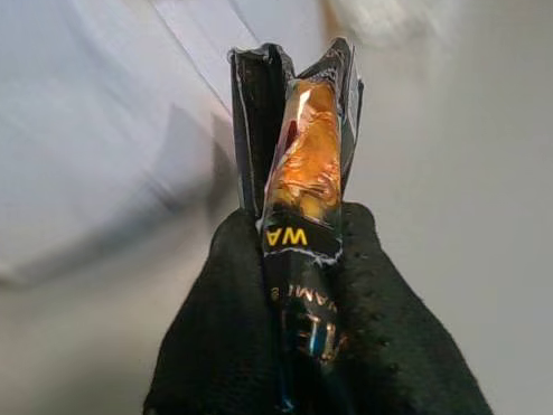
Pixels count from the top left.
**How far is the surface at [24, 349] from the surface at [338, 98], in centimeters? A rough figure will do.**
9 cm

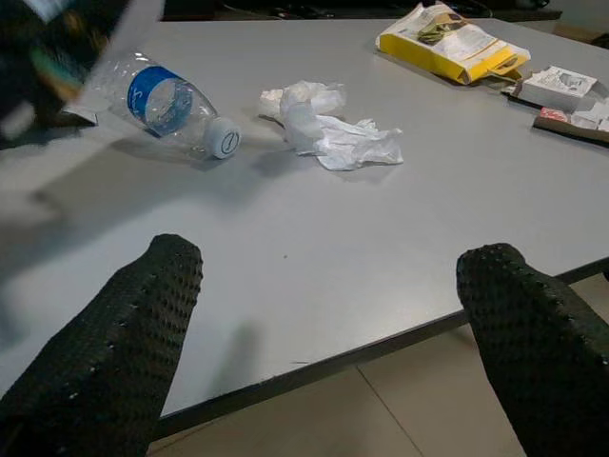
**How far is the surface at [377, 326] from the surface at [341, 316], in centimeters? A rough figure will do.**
2 cm

